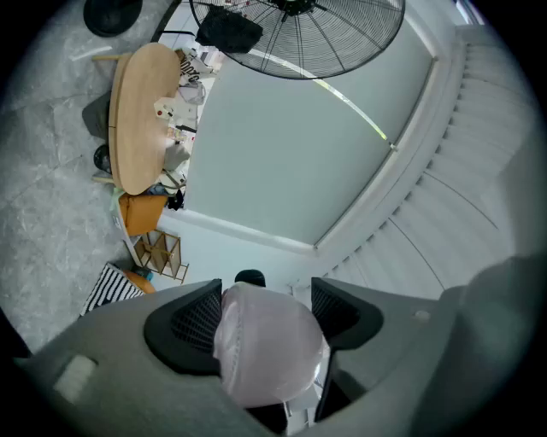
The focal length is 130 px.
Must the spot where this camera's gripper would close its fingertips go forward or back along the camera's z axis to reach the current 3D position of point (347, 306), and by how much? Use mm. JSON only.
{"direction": "back", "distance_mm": 59}

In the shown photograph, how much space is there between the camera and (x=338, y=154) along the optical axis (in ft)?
3.906

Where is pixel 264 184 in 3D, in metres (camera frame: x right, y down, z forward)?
(-0.094, -0.338, 1.334)

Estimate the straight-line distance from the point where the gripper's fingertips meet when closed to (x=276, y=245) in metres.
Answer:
1.620

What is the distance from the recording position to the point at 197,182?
1.232 metres

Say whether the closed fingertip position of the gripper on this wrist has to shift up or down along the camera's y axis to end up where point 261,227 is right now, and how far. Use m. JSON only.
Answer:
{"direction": "down", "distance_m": 0.088}

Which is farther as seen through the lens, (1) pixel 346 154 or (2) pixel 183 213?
(2) pixel 183 213

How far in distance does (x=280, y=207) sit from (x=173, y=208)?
1196 mm

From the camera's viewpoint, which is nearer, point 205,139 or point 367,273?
point 205,139

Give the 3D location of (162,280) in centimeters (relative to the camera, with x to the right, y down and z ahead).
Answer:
(-179.6, 103.9, 158.1)

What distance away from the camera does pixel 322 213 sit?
5.352 feet

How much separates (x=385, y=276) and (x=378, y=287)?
162 mm

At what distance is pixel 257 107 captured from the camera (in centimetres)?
91.0

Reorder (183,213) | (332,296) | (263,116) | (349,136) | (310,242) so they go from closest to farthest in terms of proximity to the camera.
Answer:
(332,296), (263,116), (349,136), (183,213), (310,242)

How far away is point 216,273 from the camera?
6.376ft

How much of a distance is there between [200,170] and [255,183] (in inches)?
22.93

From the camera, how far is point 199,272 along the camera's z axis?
75.05 inches

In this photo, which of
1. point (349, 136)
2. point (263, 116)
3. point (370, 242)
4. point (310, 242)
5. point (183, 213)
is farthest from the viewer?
point (310, 242)

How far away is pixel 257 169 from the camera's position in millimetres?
1231

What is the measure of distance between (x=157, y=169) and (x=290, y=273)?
7.424ft

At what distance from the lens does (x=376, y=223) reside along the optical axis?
1.463 m

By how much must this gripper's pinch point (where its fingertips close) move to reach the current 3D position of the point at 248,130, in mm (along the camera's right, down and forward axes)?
(-233, -831, 905)

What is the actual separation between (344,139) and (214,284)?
1.518 m

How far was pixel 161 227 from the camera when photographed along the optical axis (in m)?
1.291

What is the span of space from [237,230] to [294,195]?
81.4 cm

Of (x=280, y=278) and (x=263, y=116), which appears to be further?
(x=280, y=278)

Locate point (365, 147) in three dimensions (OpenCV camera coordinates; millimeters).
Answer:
(1012, -768, 1139)
